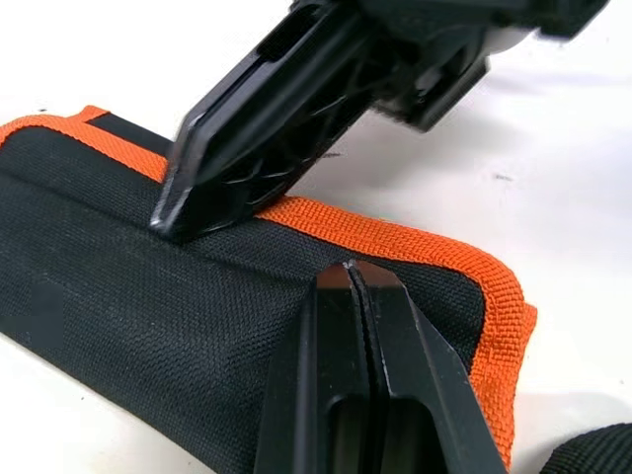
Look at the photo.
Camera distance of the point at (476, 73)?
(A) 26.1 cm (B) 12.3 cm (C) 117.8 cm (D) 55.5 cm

B

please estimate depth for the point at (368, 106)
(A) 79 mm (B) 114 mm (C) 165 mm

B

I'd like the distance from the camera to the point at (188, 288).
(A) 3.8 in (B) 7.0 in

A

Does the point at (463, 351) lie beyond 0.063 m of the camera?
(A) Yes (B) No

A

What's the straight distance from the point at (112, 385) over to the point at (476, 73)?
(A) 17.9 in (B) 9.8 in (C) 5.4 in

C

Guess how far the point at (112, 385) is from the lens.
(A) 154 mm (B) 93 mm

B

